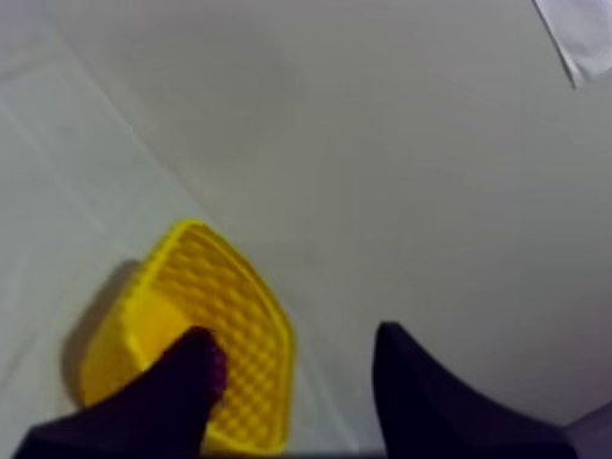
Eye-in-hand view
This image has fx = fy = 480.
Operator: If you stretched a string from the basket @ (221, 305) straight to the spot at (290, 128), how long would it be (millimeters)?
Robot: Roughly 262 mm.
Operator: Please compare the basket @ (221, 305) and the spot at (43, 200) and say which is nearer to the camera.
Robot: The spot at (43, 200).
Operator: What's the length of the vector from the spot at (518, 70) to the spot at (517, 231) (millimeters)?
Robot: Roughly 250 mm.
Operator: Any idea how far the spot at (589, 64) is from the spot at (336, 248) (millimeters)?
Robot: Roughly 470 mm.
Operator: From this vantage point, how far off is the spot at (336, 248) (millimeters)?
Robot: Roughly 715 mm.
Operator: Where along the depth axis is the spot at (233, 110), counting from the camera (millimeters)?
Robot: Roughly 625 mm.
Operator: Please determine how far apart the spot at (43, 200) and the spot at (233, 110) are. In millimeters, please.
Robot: Roughly 290 mm.
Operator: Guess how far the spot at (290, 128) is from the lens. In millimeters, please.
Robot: Roughly 634 mm.
